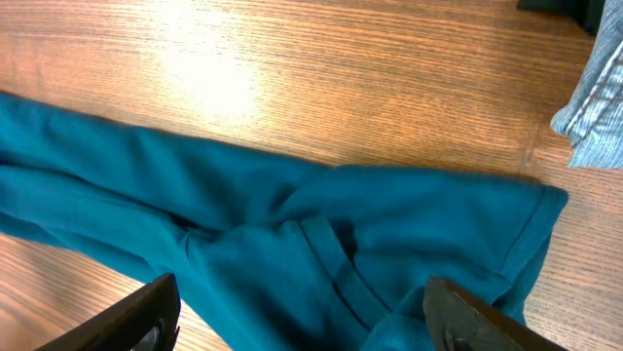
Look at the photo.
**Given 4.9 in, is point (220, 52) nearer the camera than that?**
Nope.

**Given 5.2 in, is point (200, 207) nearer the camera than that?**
Nope.

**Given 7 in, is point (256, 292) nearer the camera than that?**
Nope.

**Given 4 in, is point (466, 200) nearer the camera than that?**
Nope.

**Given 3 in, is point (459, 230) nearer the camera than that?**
Nope.

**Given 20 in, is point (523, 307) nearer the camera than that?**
Yep.

